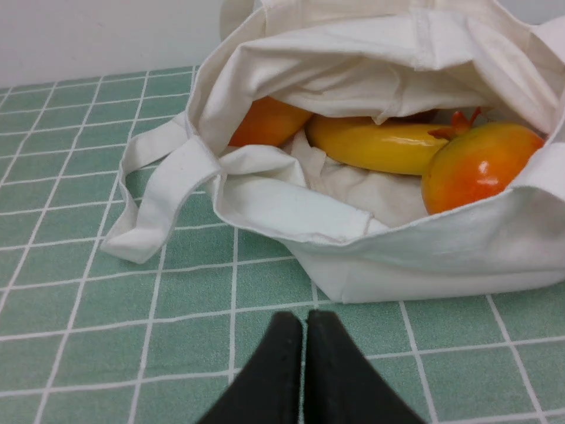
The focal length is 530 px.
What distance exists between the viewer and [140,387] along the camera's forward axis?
0.912 ft

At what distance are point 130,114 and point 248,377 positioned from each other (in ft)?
1.504

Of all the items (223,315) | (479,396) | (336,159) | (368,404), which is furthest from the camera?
(336,159)

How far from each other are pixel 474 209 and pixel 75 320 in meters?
0.234

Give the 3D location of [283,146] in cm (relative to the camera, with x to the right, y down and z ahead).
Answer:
(0.1, -4.8, 39.2)

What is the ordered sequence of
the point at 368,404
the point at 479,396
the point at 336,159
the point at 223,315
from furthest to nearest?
the point at 336,159 > the point at 223,315 > the point at 479,396 > the point at 368,404

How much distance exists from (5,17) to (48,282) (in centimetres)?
32.7

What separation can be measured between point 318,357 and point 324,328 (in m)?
0.011

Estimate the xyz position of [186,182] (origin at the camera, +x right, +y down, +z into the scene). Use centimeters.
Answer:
(-5.0, -1.5, 27.6)

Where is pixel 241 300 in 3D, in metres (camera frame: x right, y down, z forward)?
(-0.025, 0.052, 0.316)

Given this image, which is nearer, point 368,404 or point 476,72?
point 368,404

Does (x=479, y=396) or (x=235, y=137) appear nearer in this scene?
(x=479, y=396)

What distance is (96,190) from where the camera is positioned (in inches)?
16.43

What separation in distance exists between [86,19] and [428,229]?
0.449m

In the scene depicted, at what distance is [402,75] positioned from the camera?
0.309m

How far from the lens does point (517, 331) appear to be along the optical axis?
0.278 m

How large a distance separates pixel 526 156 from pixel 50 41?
1.581 ft

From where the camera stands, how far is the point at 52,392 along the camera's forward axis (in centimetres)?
28.1

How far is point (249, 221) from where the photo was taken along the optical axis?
28.0 cm

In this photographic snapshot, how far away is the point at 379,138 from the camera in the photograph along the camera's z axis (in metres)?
0.353

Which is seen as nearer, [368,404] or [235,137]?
[368,404]

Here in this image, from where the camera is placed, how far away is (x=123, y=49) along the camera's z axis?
564 millimetres

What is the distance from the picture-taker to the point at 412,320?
290 mm
